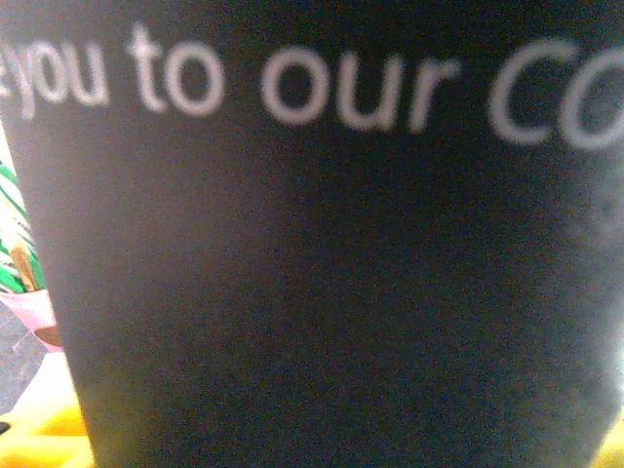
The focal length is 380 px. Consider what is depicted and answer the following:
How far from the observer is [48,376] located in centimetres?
17.7

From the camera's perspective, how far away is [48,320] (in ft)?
1.224
